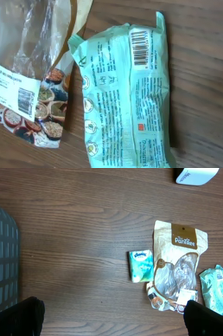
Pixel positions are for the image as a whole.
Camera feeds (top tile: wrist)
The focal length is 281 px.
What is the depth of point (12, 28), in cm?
22.9
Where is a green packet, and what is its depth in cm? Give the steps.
Pixel: (127, 96)
Opposite edges: (84, 100), (169, 95)
Apparent span = sqrt((169 - 84)**2 + (100 - 95)**2) = 85 px
True span ~ 6.6 cm
Distance from the camera = focal length * true span / apparent span = 281 * 6.6 / 85 = 21.8 cm
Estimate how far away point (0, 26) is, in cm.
23.5
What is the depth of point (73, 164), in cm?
28.4
